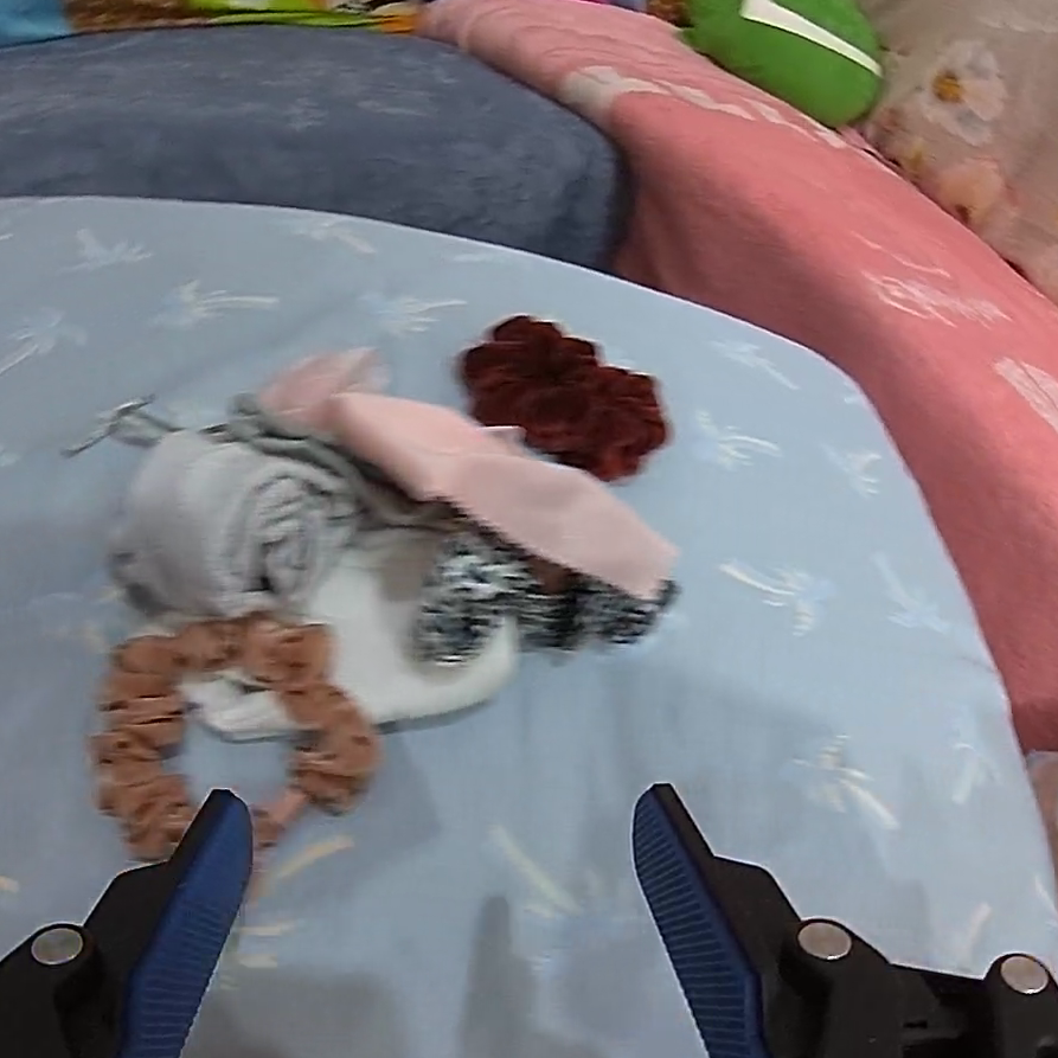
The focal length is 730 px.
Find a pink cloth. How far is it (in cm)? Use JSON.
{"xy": [501, 482], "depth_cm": 18.7}
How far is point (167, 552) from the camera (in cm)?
17.2
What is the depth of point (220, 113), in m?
0.45
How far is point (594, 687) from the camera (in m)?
0.23
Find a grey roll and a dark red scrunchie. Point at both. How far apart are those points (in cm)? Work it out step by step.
Grey roll: at (229, 536), depth ~ 16.7 cm
Dark red scrunchie: at (566, 393), depth ~ 27.4 cm
Gap in the image plane ~ 11.9 cm
Depth gap = 27.4 - 16.7 = 10.7 cm
Total distance = sqrt(gap in the image plane**2 + depth gap**2) = sqrt(11.9**2 + 10.7**2) = 16.0 cm
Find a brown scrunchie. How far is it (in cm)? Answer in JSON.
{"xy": [217, 719], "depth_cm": 18.8}
